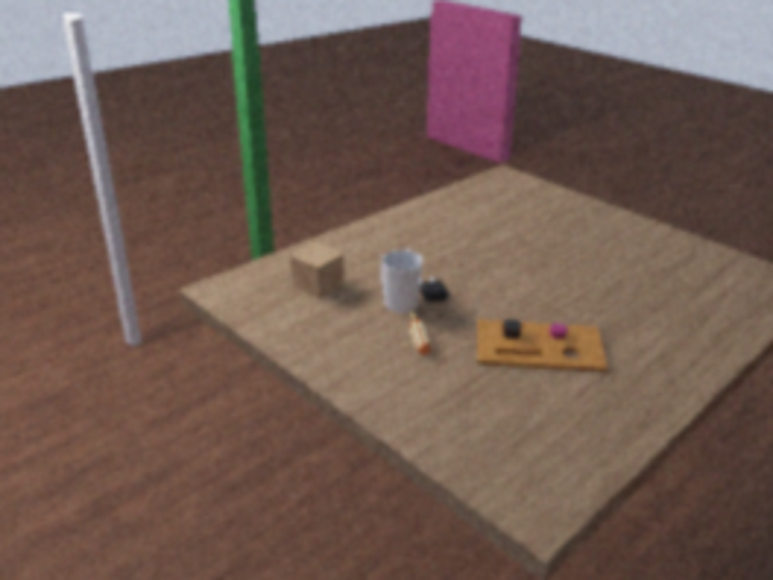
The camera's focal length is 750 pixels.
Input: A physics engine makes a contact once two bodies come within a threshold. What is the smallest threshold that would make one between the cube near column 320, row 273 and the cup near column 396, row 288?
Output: 7.5 centimeters
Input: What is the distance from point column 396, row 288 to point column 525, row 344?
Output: 19.7 centimeters
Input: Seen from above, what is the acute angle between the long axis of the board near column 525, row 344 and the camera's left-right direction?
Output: 6 deg
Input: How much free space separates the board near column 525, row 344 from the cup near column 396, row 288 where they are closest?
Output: 9.5 centimeters
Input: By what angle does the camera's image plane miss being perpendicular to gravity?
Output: 59 deg
